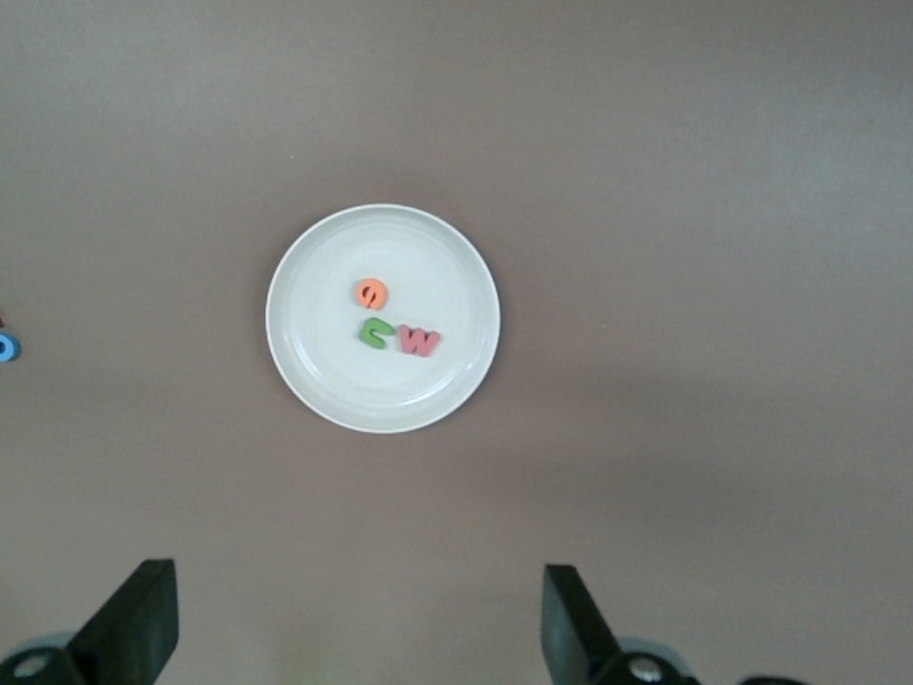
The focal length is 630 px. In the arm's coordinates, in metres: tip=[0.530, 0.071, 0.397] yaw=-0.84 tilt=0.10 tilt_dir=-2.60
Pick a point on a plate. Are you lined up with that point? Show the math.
Plate: pixel (393, 381)
Going straight down, the gripper lands at: (398, 321)
Error right in the image ≈ -0.005 m
Error up in the image ≈ -0.056 m
Image right, in the arm's axes = (cos(yaw), sin(yaw)) = (cos(-0.84), sin(-0.84)) = (0.667, -0.745)
Image up, in the arm's axes = (-sin(yaw), cos(yaw)) = (0.745, 0.667)
Move = error right × image right + error up × image up = -0.005 × (0.667, -0.745) + (-0.056) × (0.745, 0.667) = (-0.045, -0.034) m
Target = tip + move = (0.530, 0.071) + (-0.045, -0.034) = (0.485, 0.037) m
Distance to move = √((-0.045)² + (-0.034)²) = 0.056 m
Lined up (within 0.02 m)? 0.056 ≥ 0.02, so no
